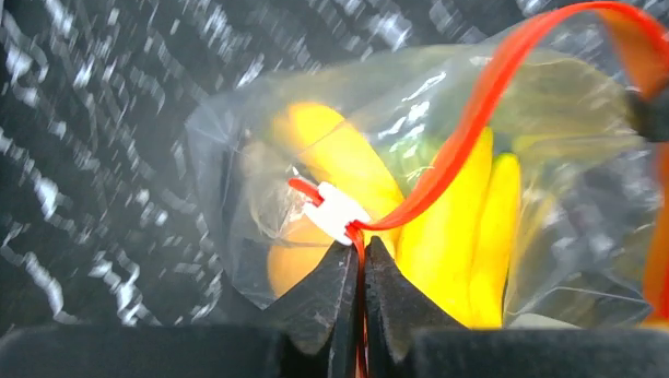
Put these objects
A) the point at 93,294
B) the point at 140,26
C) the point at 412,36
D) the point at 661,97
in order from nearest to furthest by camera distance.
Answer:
the point at 661,97 < the point at 93,294 < the point at 140,26 < the point at 412,36

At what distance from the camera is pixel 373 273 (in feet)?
0.34

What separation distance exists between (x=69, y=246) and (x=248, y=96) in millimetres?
181

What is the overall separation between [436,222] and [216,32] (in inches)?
11.15

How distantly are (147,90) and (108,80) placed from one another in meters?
0.03

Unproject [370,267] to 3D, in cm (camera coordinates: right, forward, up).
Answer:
(0.8, 10.9, -1.8)

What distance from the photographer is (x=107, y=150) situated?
0.39 m

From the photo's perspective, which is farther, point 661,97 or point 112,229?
point 112,229

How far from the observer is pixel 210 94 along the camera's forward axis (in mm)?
404

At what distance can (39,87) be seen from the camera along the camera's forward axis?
0.38 metres

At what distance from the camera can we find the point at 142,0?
405 mm

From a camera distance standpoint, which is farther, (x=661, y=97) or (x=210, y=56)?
(x=210, y=56)

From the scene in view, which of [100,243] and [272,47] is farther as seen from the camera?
[272,47]

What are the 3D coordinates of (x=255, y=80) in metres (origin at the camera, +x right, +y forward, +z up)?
(-0.067, 0.411, 0.094)

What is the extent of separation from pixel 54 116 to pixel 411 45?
308mm

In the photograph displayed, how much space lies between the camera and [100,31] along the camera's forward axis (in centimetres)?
39.6

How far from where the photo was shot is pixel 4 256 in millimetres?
365

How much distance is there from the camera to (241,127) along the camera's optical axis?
0.40m

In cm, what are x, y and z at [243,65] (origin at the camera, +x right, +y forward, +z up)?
(-7.8, 41.1, 10.7)

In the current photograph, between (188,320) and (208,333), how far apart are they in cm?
37.2

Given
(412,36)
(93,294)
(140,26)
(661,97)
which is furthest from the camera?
(412,36)

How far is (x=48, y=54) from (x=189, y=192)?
0.16m

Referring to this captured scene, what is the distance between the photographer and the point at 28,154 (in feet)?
1.24
